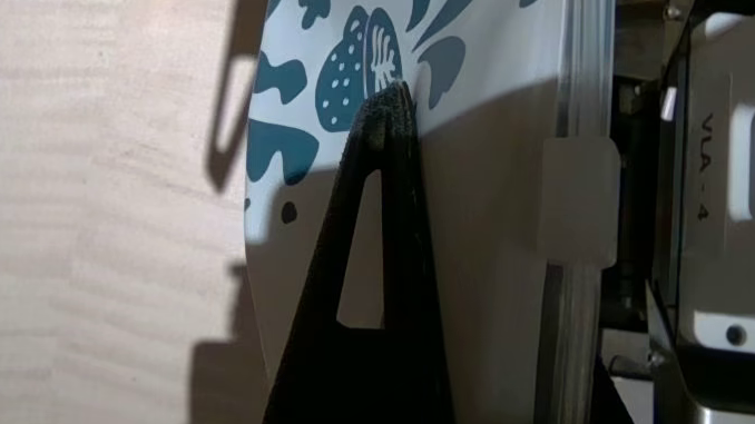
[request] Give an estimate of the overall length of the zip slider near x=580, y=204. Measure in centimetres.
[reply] Approximately 1.3 centimetres
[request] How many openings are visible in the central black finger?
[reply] one
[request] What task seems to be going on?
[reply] A gripper seems to be handling a white item with a blue printed design.
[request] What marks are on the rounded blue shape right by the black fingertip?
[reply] white dots and white lines
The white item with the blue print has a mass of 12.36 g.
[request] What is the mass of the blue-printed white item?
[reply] 12.36 g
